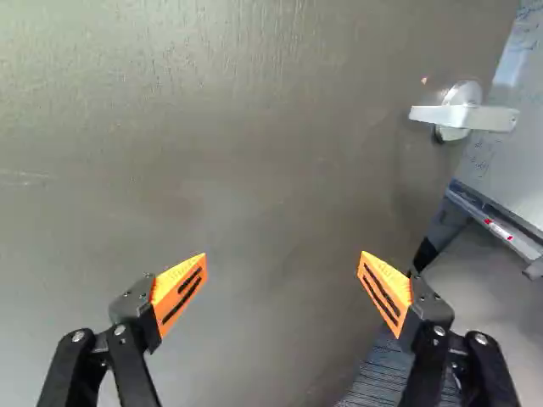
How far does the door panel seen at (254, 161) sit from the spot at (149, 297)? 15.4 centimetres
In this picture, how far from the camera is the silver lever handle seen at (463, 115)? 22.4 centimetres
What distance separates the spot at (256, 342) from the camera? 37.0 centimetres
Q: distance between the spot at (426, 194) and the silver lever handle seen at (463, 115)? 17.8 centimetres
